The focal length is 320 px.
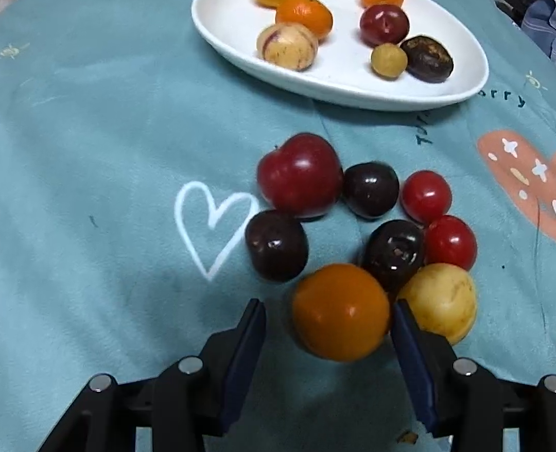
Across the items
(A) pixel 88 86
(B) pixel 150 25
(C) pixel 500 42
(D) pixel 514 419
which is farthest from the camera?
(C) pixel 500 42

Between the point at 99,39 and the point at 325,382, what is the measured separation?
0.31m

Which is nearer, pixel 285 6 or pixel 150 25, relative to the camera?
pixel 285 6

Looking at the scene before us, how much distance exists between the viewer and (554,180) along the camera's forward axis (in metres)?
0.18

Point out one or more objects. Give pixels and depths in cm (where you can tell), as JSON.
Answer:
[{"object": "red plum", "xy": [299, 174], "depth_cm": 13.3}, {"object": "yellow fruit", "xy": [440, 300], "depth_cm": 10.9}, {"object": "white oval plate", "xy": [224, 37]}, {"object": "orange fruit", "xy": [341, 310], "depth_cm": 10.7}]

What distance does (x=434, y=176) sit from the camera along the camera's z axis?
149 mm

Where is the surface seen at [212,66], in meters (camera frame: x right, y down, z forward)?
(-0.050, -0.111, 0.201)

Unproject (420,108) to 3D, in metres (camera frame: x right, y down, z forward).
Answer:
(0.089, -0.076, 0.178)

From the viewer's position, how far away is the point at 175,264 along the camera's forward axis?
142 mm

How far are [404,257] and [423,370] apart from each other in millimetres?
59

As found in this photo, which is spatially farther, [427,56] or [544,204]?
[427,56]

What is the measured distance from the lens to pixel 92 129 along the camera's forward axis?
0.17m

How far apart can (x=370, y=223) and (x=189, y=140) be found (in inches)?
4.36

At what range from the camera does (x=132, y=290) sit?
0.13 meters

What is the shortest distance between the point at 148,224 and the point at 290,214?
7.1cm

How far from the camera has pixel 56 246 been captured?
138mm

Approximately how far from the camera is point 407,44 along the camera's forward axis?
0.20 m

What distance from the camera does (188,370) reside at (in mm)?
76
